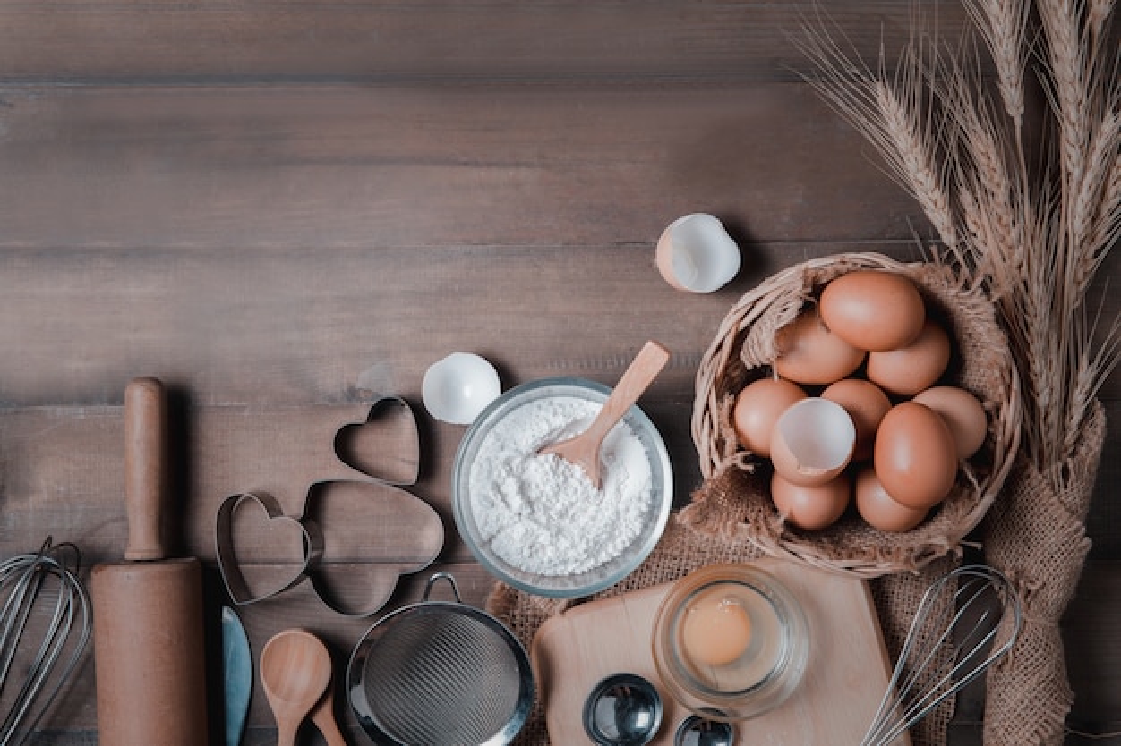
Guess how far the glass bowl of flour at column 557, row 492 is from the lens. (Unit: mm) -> 903
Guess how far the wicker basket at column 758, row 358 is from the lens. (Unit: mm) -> 864
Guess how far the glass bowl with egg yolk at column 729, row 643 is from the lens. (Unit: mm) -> 894
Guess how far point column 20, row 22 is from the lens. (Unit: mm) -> 941
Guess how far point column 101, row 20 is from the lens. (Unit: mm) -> 943
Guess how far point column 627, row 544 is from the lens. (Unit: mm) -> 906
